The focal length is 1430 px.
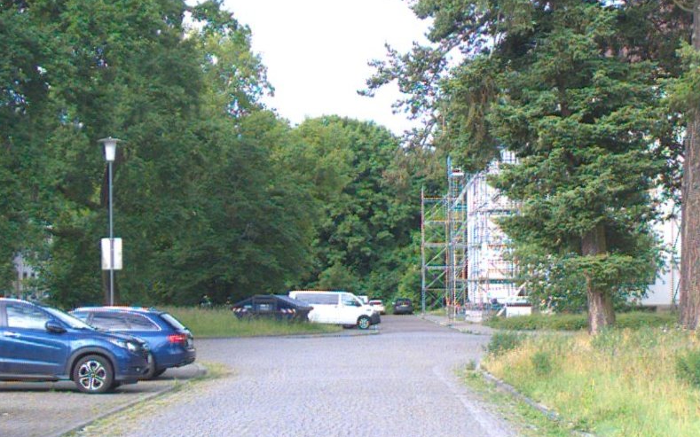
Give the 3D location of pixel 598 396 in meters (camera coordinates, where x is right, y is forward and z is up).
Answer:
(3.23, 18.41, -2.20)

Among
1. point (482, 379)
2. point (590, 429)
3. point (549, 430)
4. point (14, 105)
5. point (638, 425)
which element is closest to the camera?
point (638, 425)

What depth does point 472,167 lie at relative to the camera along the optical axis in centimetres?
3880

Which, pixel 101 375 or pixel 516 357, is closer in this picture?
pixel 101 375

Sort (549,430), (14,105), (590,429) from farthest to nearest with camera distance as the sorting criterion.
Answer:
(14,105) → (549,430) → (590,429)

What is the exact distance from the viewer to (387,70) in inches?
1656

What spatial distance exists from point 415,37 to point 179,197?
40.1m

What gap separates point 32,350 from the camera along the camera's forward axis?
24963mm

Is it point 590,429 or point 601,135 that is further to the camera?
point 601,135

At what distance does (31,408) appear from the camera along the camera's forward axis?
21092 mm

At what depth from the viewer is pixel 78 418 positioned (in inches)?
753

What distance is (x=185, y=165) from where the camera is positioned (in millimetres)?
79694

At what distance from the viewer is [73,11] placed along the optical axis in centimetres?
4505

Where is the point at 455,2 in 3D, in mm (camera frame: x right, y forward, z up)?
(2722, 37223, 5302)

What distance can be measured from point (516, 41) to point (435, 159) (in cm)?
386

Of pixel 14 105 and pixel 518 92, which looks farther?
pixel 14 105

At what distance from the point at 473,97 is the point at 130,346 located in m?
14.9

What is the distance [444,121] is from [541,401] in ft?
69.9

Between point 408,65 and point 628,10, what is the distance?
22.7ft

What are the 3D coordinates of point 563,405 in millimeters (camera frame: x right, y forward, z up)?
(2810, 18643, -2338)

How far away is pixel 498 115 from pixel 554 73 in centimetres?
205

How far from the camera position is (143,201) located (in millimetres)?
79446

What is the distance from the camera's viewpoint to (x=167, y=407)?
20.8m
